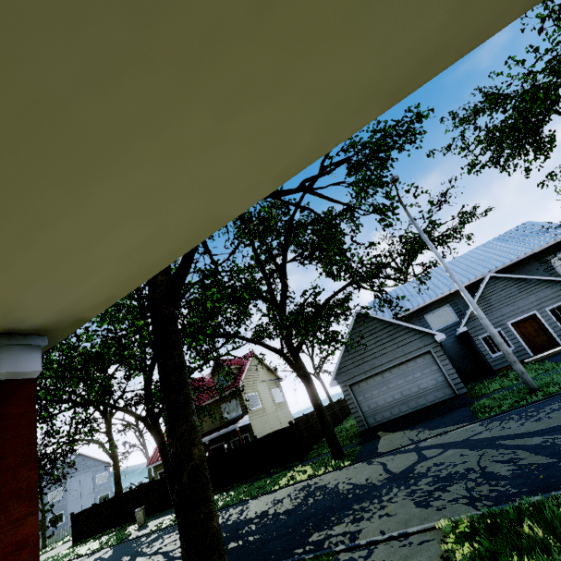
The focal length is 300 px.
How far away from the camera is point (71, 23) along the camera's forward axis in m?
0.54

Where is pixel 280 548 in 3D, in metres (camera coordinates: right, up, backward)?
(-0.01, -6.60, -7.36)

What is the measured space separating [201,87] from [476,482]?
345 inches

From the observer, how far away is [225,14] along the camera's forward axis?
0.62m

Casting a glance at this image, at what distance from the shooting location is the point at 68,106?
0.65m

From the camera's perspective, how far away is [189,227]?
1150 millimetres

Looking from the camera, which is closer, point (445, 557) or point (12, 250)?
point (12, 250)

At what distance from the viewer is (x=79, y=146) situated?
0.74 m

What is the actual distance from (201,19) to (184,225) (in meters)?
0.65

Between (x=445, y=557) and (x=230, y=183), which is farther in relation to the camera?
(x=445, y=557)

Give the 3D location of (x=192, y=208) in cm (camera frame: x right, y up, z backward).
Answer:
(-32, 26, -107)

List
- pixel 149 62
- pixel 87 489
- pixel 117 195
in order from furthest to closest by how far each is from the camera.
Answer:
pixel 87 489
pixel 117 195
pixel 149 62

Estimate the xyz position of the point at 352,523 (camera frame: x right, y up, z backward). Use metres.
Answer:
(1.69, -5.72, -7.06)

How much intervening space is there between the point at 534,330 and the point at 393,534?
1864cm

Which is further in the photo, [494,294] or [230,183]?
[494,294]

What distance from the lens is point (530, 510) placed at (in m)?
4.61

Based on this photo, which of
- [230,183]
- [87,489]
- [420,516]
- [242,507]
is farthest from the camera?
[87,489]

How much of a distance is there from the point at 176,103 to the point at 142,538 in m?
21.8

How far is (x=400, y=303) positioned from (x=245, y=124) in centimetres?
2745

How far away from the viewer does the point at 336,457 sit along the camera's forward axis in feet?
46.4

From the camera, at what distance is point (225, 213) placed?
116cm

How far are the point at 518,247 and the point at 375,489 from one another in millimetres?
22737

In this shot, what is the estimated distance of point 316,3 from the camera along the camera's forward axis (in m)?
0.66
